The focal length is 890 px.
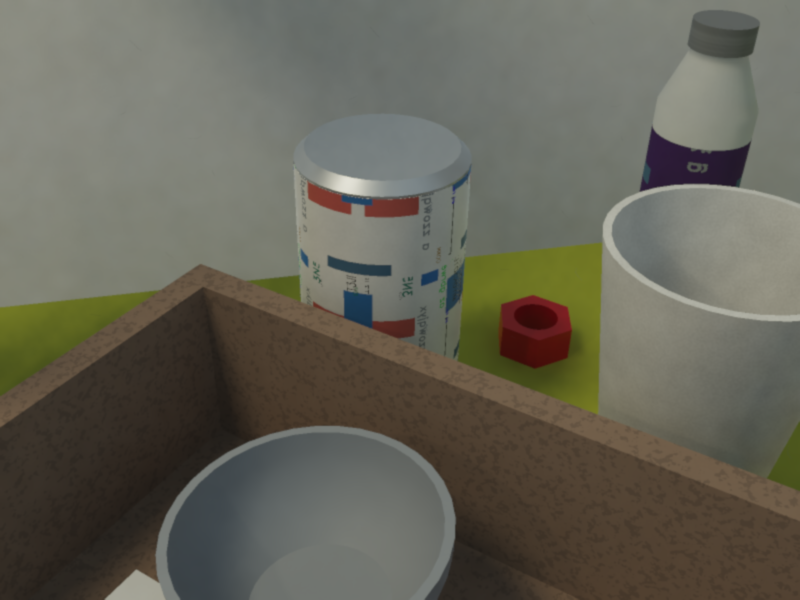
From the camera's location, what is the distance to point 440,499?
0.860 feet

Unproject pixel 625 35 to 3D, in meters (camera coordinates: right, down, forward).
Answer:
(0.193, -0.226, 0.763)

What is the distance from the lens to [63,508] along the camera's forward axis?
1.002ft

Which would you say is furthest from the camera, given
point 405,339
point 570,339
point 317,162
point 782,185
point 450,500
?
point 782,185

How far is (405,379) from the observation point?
30.0 centimetres

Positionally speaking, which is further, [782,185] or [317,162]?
[782,185]

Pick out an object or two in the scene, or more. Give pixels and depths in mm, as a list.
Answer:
- can (385,225): 310 mm
- cup (694,347): 279 mm

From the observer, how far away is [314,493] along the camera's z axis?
0.970 ft

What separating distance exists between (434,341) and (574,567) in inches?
3.89

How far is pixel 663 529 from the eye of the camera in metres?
0.27

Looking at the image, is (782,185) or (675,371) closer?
(675,371)

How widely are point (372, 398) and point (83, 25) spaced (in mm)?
476

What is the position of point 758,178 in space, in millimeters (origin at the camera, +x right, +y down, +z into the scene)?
(354, -120, 882)

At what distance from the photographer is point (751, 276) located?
343 millimetres

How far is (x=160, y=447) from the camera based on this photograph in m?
0.34

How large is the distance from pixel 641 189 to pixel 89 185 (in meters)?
0.46

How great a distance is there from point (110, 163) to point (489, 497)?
526mm

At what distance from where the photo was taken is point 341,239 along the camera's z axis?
1.041 feet
